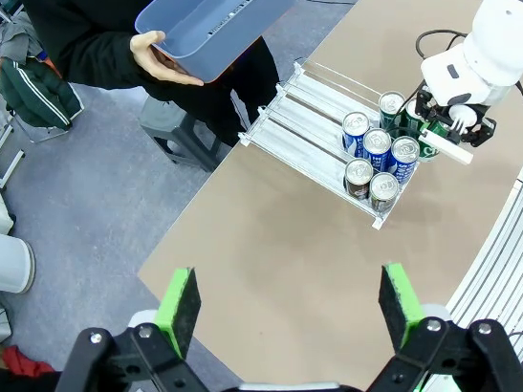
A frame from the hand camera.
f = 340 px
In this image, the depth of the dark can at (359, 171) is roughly 61 cm.
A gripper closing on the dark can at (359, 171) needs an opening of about 5 cm.
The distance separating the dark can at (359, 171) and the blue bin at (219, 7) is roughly 44 cm.
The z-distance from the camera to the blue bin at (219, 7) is 65 cm.
